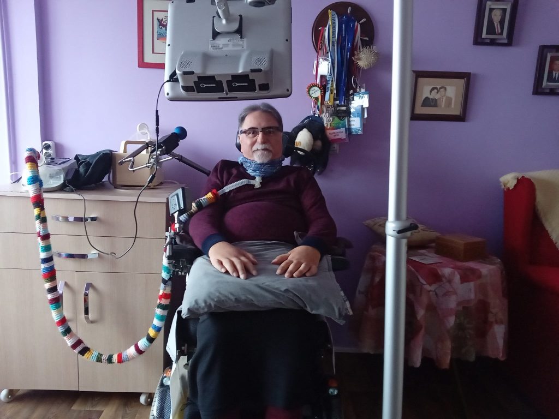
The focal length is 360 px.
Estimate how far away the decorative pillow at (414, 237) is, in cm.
167.9
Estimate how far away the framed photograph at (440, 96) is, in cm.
176.2
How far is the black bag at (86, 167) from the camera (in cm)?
144.8
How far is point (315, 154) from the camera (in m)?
1.67
